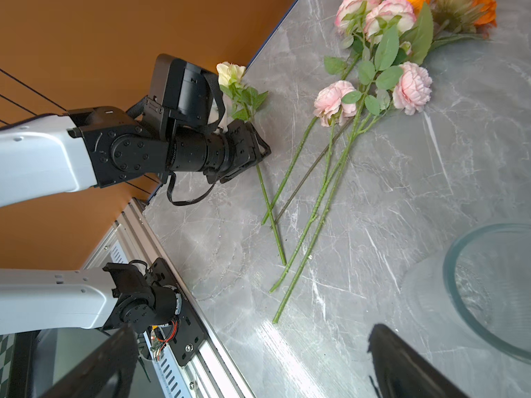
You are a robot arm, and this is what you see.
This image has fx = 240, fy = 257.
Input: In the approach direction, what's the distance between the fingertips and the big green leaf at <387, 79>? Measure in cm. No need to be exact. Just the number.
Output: 33
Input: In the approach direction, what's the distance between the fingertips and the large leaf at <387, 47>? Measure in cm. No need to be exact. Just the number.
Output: 34
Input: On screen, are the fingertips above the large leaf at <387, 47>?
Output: no
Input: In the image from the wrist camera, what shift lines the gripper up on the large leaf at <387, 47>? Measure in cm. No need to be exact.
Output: 20 to the right, 12 up
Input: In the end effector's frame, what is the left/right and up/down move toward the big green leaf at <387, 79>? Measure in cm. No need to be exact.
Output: 21 to the right, 8 up
